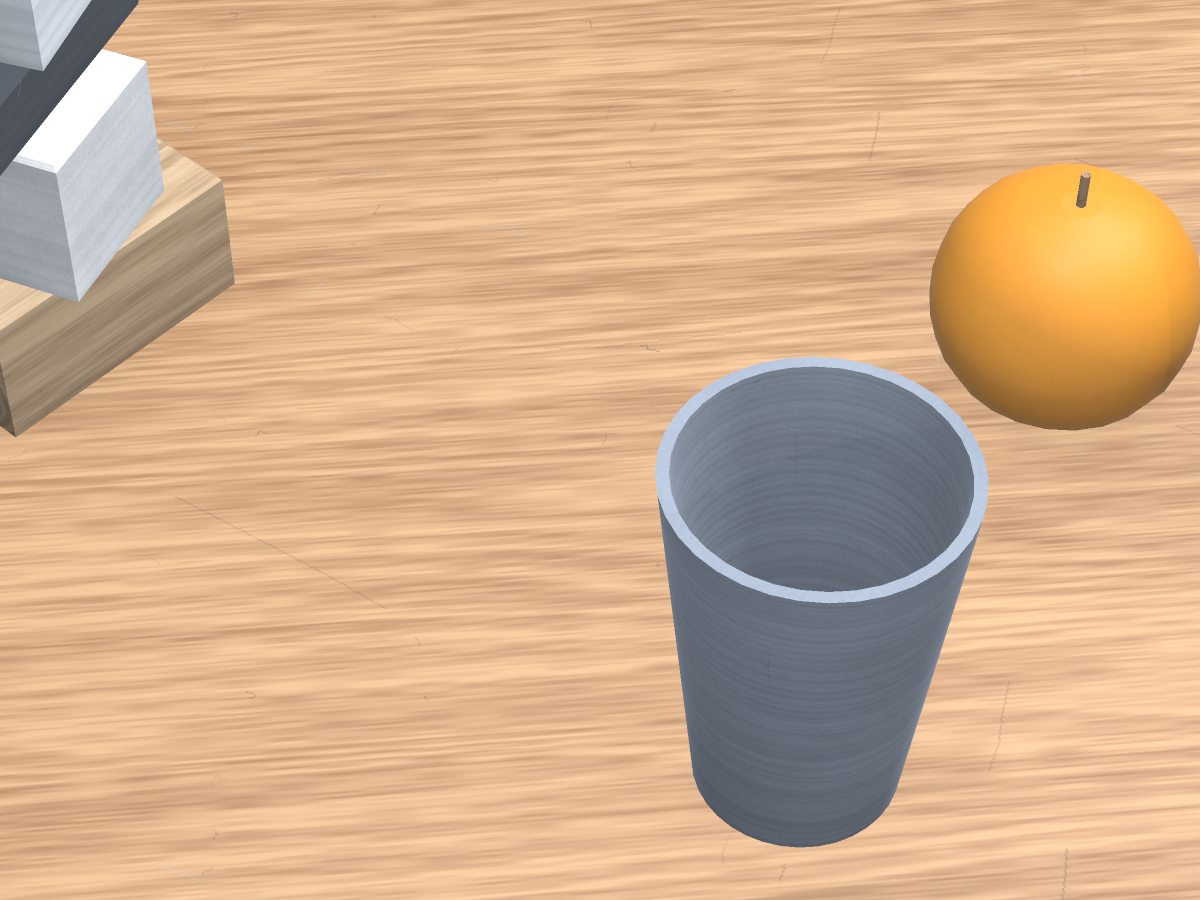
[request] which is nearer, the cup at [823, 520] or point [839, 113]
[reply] the cup at [823, 520]
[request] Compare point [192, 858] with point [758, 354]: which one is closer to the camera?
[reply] point [192, 858]
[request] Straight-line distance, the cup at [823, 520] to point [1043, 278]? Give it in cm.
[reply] 9.8 cm
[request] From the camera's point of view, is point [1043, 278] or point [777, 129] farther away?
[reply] point [777, 129]
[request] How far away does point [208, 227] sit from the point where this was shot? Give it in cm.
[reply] 77.9 cm
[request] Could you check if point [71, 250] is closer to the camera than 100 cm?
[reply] yep
